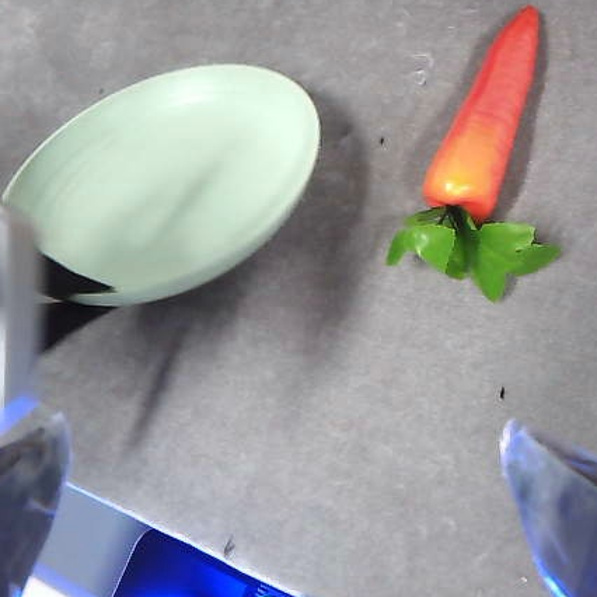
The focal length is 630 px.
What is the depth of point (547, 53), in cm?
36.3
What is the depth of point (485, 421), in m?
0.31
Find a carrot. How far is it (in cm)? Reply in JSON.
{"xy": [465, 174], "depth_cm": 31.9}
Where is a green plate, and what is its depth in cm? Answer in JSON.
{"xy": [166, 184], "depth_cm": 39.5}
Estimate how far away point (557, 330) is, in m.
0.32
